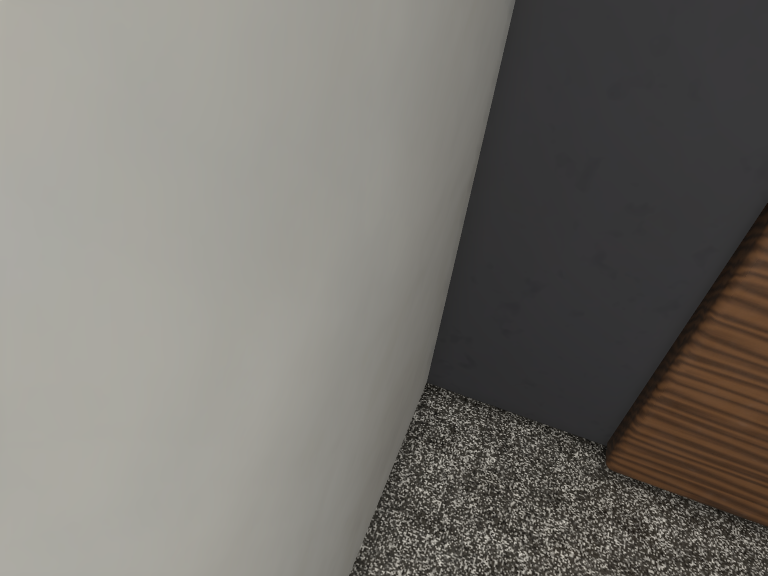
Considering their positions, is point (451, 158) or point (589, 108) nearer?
point (451, 158)

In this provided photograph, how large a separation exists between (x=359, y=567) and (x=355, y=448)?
499 millimetres

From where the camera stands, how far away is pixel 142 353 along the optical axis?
0.186 m

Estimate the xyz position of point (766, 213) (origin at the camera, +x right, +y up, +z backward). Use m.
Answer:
(0.519, 0.101, -0.801)

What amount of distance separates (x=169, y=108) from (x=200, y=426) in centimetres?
13.6

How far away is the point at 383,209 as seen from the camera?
430 mm

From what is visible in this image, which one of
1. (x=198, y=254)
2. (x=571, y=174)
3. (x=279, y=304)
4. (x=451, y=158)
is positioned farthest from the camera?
(x=571, y=174)

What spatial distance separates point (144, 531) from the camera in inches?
8.88

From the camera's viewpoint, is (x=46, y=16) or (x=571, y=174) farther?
(x=571, y=174)

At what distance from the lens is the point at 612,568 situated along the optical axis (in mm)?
1077

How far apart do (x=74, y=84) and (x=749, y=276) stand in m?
0.907

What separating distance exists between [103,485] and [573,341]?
1011mm

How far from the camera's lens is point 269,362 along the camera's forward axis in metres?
0.300

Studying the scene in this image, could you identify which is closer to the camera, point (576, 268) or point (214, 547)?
point (214, 547)

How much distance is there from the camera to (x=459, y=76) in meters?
0.553

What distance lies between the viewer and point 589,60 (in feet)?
2.538

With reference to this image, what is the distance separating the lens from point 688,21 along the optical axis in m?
0.706

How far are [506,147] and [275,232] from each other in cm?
70.5

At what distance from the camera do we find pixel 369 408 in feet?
2.159

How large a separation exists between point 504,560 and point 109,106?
3.643 ft

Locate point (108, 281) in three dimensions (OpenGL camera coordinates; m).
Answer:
(-0.074, 0.002, -0.159)

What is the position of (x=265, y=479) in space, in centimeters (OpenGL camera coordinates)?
(-7.2, -11.6, -35.8)

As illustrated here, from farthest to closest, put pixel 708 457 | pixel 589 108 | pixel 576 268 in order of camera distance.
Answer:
1. pixel 708 457
2. pixel 576 268
3. pixel 589 108
